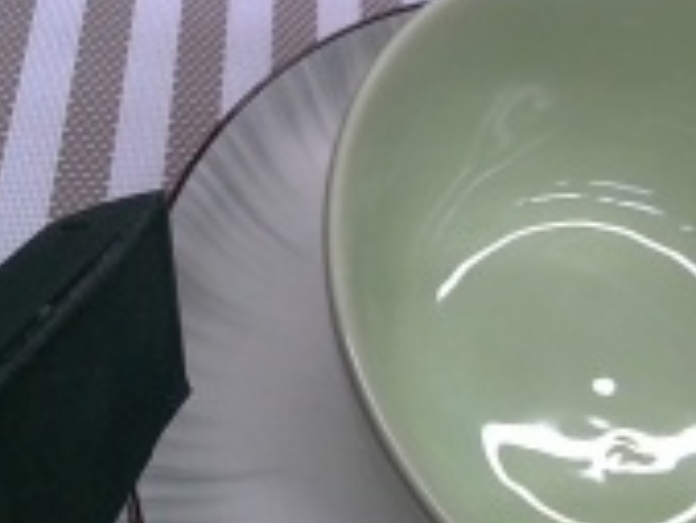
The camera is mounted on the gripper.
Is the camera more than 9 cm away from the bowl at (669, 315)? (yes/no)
yes
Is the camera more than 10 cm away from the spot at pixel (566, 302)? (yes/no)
yes
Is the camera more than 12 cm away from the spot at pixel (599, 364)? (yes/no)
yes
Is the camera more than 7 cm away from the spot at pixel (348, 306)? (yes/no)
yes
